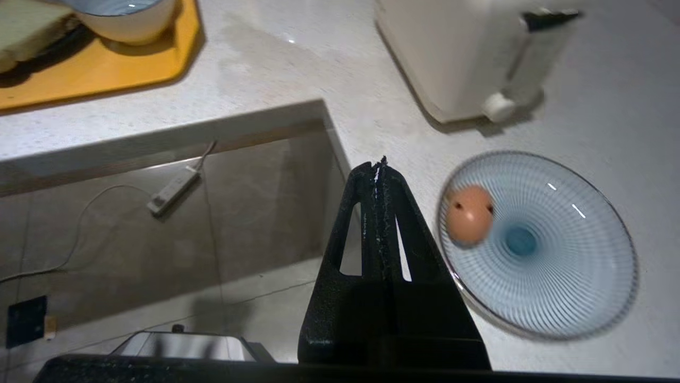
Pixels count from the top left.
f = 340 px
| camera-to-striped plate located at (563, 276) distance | 0.32m |
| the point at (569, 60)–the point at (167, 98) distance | 0.54m |
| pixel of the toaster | (462, 58) |
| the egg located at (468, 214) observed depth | 0.30m |
